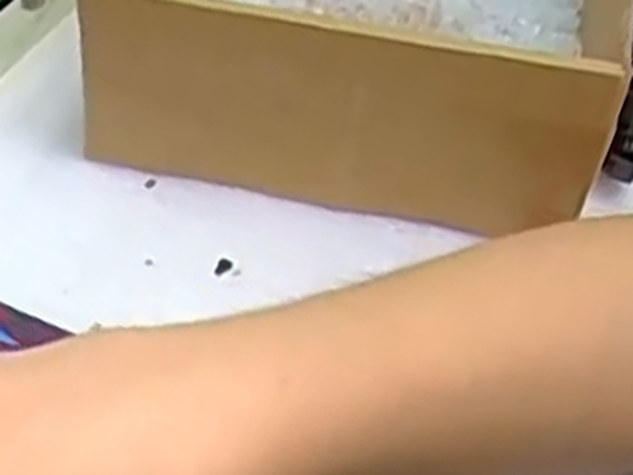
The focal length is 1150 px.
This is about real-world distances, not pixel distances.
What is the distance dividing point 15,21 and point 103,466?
1.086ft

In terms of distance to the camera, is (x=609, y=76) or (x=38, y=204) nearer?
(x=609, y=76)

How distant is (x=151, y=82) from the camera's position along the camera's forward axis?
0.358 meters

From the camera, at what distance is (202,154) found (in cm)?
37.5

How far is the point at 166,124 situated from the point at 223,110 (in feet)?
0.068

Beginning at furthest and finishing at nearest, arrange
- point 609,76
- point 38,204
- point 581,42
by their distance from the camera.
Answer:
point 581,42
point 38,204
point 609,76

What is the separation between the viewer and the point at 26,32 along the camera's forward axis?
462 mm

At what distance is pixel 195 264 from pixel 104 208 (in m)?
0.037

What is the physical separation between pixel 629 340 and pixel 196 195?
0.553ft

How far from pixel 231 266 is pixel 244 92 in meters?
0.054

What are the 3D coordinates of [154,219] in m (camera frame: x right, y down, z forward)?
(-0.052, -0.006, 0.371)

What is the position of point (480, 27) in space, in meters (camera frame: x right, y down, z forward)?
(0.065, -0.083, 0.452)

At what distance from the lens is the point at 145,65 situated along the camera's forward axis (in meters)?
0.355

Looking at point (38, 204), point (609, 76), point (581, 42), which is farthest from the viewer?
point (581, 42)

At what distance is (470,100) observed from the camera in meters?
0.349

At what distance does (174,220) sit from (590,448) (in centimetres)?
16.0

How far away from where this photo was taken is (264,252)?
357 mm

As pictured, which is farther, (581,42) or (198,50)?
(581,42)

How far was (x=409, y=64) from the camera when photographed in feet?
1.120

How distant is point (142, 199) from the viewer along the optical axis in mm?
378

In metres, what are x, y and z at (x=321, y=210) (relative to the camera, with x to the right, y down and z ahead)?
(0.002, -0.009, 0.373)

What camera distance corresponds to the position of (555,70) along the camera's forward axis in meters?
0.330
